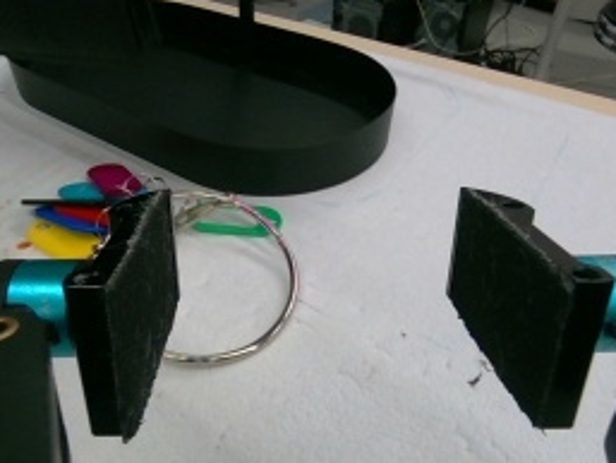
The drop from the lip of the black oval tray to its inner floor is 28 mm.
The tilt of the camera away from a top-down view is 50°.
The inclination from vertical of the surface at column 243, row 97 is 89°.
